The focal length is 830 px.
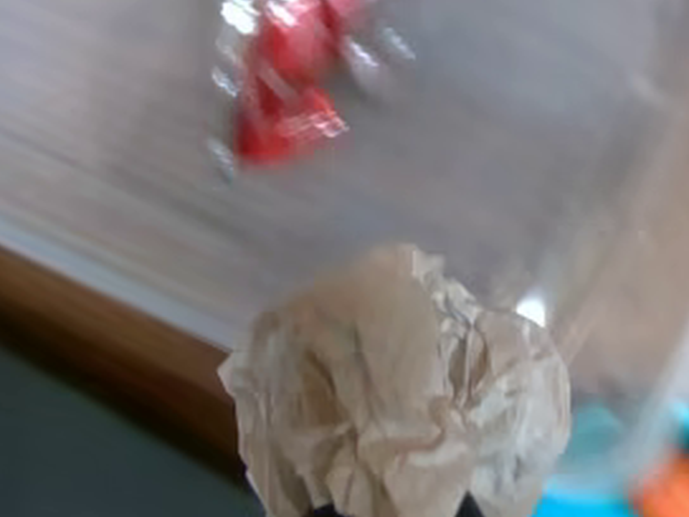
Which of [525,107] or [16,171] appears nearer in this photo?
[525,107]

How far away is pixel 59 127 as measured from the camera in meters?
0.28

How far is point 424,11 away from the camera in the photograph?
268 mm

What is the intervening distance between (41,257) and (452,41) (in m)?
0.16

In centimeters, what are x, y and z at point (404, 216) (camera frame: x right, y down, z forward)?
(2.0, -1.4, 26.8)

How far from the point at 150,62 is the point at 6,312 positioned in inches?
3.91

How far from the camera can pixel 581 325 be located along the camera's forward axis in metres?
0.27

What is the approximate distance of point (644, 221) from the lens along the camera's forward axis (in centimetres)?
26.3

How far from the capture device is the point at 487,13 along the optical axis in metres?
0.27

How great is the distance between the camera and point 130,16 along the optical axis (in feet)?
0.92

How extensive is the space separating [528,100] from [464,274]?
6.1 cm

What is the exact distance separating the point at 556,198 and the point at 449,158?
1.45 inches

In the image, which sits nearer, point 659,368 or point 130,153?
point 659,368

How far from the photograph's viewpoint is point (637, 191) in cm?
26.3

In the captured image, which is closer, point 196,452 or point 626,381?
point 626,381

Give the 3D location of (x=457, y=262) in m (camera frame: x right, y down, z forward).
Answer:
(0.037, 0.001, 0.265)

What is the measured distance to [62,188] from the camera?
0.935 feet

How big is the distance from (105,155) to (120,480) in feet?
0.35

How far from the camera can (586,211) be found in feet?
0.86

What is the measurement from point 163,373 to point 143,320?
0.02m

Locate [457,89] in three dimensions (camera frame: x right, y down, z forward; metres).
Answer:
(0.037, -0.055, 0.267)
